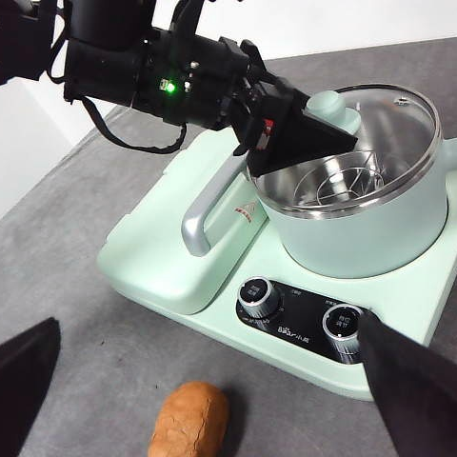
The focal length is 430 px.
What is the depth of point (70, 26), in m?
0.274
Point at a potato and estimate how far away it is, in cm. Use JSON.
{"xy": [188, 420], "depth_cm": 36.3}
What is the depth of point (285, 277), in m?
0.410
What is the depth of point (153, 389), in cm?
45.5
